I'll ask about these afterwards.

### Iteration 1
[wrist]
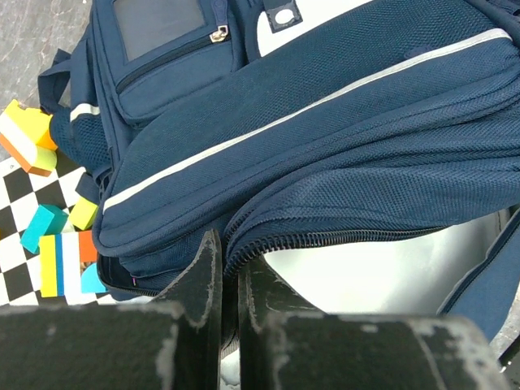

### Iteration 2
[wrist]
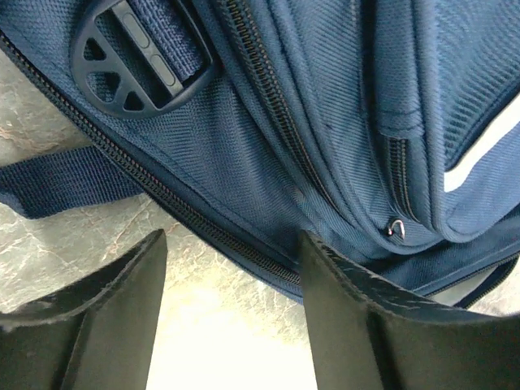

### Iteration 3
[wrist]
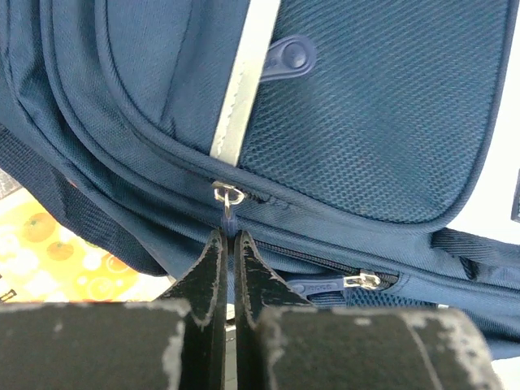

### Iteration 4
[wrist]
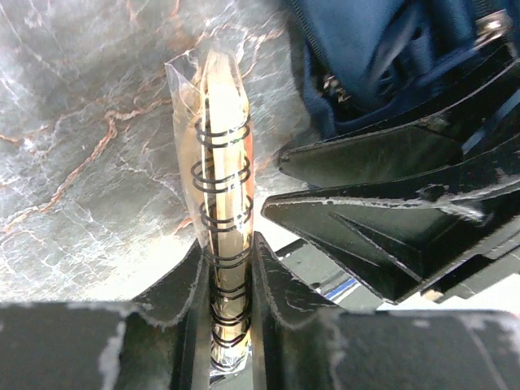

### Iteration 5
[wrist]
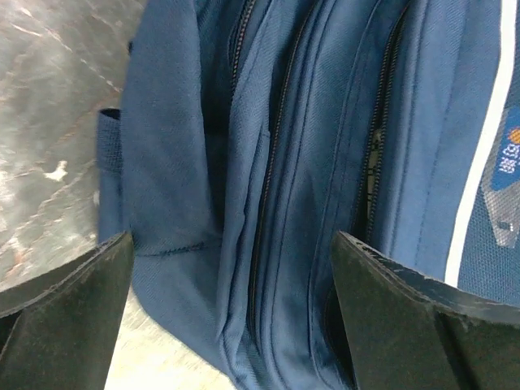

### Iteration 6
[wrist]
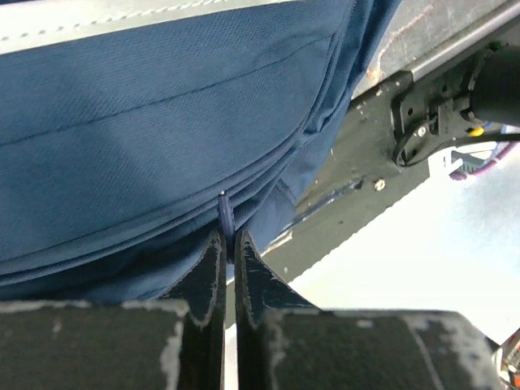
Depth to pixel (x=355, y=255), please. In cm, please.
34.1
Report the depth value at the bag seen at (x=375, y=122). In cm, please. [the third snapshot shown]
15.1
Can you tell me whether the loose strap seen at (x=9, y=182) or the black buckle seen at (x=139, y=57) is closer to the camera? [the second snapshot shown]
black buckle
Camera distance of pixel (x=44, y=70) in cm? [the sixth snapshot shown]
12.3
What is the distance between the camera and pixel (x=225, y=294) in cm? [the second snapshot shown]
19.0
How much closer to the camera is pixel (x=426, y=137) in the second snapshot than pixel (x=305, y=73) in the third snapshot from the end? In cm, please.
9.1
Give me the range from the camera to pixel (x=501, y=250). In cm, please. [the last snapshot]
50.9
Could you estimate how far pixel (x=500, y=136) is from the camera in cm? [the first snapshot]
13.8
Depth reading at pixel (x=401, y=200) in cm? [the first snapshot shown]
12.6
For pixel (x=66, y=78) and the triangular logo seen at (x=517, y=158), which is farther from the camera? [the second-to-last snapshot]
triangular logo seen at (x=517, y=158)
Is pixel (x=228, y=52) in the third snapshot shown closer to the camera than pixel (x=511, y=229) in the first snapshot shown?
Yes.
